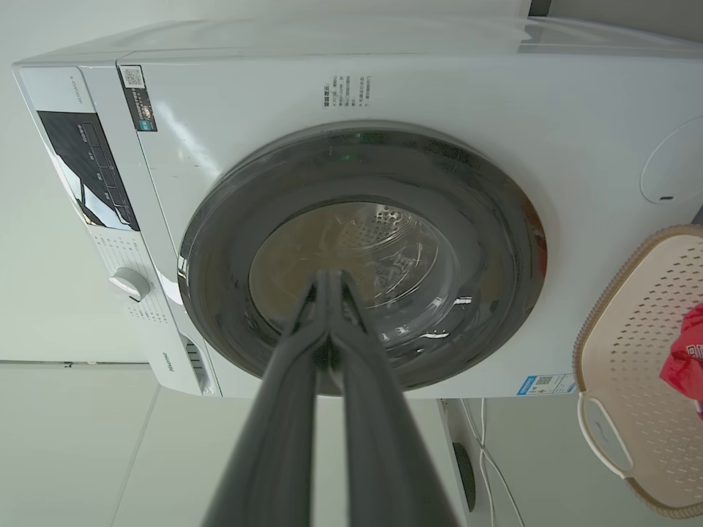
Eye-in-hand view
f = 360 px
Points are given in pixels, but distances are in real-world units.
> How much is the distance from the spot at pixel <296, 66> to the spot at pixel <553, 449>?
approximately 98.5 cm
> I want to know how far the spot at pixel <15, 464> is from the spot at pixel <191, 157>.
approximately 148.2 cm
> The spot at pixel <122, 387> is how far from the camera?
approximately 144.8 cm
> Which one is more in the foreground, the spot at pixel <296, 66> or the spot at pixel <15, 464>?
the spot at pixel <296, 66>
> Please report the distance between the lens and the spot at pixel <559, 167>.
approximately 43.9 cm
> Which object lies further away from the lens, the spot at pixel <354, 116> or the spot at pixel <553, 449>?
the spot at pixel <553, 449>
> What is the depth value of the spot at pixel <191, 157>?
approximately 40.2 cm
